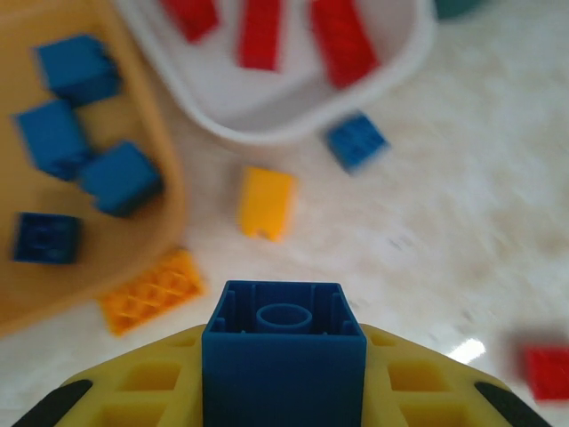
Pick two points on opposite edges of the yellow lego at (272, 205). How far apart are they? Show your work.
Actual size ≈ 3.2 cm
Edges: (240, 199), (290, 209)
Size in the image = sqrt((290 - 240)^2 + (209 - 199)^2) = 51 px
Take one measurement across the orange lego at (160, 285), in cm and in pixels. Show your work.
Actual size ≈ 6.6 cm
Edges: (103, 315), (198, 267)
Size in the image = sqrt((198 - 103)^2 + (315 - 267)^2) = 106 px
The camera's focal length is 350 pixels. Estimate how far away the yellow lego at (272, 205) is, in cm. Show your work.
Distance = focal length * actual size / size in the image = 350 * 3.2 / 51 = 22.0 cm
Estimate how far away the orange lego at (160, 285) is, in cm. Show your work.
Distance = focal length * actual size / size in the image = 350 * 6.6 / 106 = 21.8 cm
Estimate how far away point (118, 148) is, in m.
0.223
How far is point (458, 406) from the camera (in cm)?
5.6
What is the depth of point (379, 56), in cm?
25.0
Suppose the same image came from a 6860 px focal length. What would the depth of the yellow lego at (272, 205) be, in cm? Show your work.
Distance = focal length * actual size / size in the image = 6860 * 3.2 / 51 = 430.4 cm
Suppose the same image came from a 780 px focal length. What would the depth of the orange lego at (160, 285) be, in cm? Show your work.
Distance = focal length * actual size / size in the image = 780 * 6.6 / 106 = 48.6 cm
